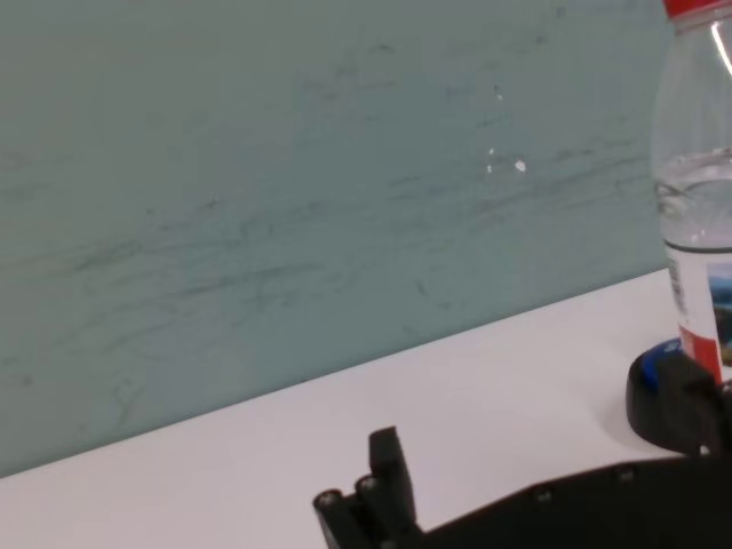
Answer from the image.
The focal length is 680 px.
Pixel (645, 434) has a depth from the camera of 36.6 cm.
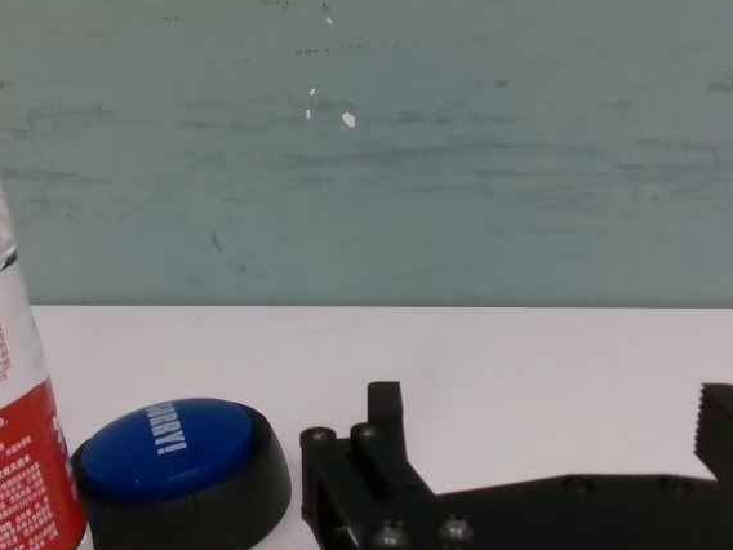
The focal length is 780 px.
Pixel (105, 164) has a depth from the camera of 53.8 cm.
